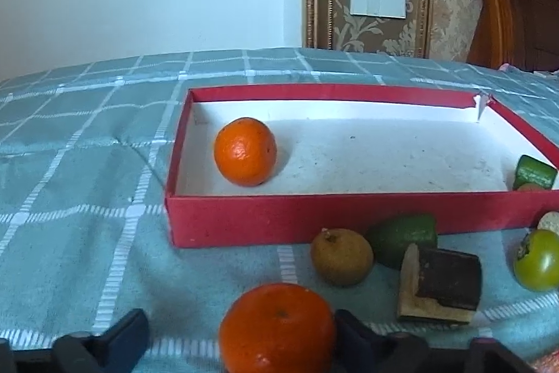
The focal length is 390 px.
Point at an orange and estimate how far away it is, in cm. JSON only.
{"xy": [278, 330], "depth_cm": 12.9}
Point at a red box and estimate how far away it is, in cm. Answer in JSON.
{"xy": [362, 153], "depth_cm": 29.8}
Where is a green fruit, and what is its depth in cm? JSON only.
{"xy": [542, 261], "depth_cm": 16.1}
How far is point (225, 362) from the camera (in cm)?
13.2
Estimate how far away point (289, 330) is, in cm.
12.9
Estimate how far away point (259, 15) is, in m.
0.84
